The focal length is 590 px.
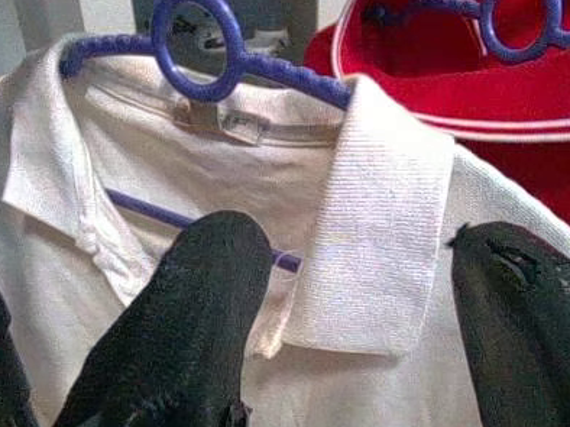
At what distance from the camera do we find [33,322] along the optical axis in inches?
11.99

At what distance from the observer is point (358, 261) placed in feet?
0.600

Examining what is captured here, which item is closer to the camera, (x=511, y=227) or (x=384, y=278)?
(x=511, y=227)

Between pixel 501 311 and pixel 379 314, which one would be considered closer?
pixel 501 311

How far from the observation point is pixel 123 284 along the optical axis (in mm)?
264

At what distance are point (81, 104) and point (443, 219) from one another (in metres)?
0.151

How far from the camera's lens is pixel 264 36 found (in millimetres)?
855

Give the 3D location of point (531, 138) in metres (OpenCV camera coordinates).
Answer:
(0.095, -0.029, 0.218)

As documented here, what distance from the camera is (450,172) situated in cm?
17.2

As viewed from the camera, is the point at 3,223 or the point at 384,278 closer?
the point at 384,278

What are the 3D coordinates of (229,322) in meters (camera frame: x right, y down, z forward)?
(-0.007, 0.014, 0.076)

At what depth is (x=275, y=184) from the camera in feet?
0.727

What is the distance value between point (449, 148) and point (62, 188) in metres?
0.164

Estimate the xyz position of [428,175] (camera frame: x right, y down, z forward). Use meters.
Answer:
(0.042, -0.011, 0.169)

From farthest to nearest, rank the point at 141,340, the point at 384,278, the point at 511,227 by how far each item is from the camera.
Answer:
the point at 384,278, the point at 511,227, the point at 141,340

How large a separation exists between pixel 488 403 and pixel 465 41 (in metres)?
0.236

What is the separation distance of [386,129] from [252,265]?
3.63 inches

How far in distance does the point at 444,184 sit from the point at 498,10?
0.627ft

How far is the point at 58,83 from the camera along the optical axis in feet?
0.765

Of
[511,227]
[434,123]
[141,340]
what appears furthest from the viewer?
[434,123]

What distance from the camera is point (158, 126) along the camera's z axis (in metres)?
0.227

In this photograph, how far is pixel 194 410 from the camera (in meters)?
0.063

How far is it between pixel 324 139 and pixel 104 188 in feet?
0.330
